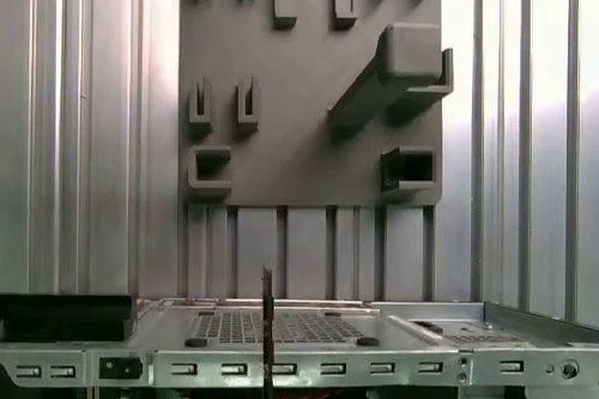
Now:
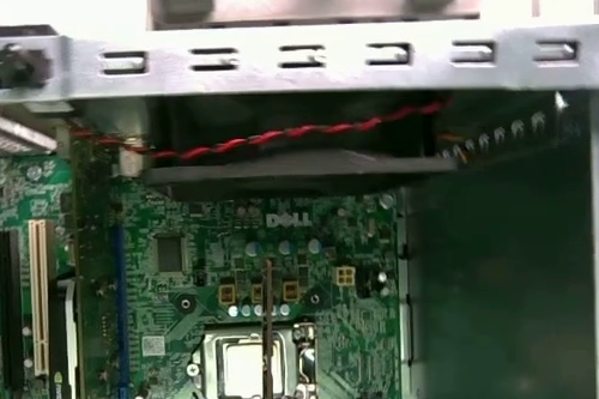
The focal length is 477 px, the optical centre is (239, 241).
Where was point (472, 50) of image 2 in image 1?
[381, 367]
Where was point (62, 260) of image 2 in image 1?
hidden
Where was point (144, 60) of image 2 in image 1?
[194, 368]
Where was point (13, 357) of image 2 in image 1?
out of view
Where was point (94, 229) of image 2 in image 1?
hidden
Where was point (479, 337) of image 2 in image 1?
out of view
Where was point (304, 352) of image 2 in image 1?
out of view
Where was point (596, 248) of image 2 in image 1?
out of view
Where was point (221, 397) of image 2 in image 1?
out of view
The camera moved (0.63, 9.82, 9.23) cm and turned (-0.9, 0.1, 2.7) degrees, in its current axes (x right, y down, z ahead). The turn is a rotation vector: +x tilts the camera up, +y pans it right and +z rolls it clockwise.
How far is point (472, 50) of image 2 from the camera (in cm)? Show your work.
Match in image 1: (381, 367)
Lens distortion: small
Corrected for the turn = (381, 367) rotated by (0.9, -0.1, -2.7) degrees = (385, 352)
Parallax in y = 352 - 50 = 302 px
Pixels from centre = 352 - 241 = 111 px
Depth = (focal length × move down - pixels from centre × move ahead) / parallax = (477 × 9.82 - 111 × 9.23) / 302 = (4684.14 - 1024.53) / 302 = 3659.61 / 302 = 12.1 cm
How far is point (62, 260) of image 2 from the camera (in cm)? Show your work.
Match in image 1: hidden, so can't triangulate
Estimated depth ≈ 26.8 cm
